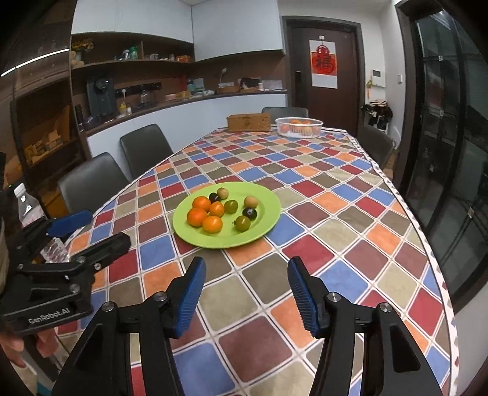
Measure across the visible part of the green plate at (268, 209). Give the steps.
True size ≈ 21.7 cm
Edges: (173, 224), (280, 206)
Size in pixels = √((280 - 173)² + (224 - 206)²) = 109 px
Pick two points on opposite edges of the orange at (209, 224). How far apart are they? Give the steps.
True size ≈ 3.7 cm
Edges: (202, 224), (222, 224)
Size in pixels = 222 - 202 = 20 px
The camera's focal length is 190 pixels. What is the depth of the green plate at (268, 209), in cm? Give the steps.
Distance = focal length × true size / size in pixels = 190 × 21.7 / 109 = 37.8 cm
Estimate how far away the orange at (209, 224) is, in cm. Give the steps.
Distance = focal length × true size / size in pixels = 190 × 3.7 / 20 = 35.1 cm
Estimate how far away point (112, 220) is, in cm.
41.6
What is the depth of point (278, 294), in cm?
23.9
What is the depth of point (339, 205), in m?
0.393
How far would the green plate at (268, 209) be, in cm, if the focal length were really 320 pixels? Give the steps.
Distance = focal length × true size / size in pixels = 320 × 21.7 / 109 = 63.7 cm
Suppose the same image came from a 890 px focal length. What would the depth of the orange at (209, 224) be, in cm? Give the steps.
Distance = focal length × true size / size in pixels = 890 × 3.7 / 20 = 164.7 cm
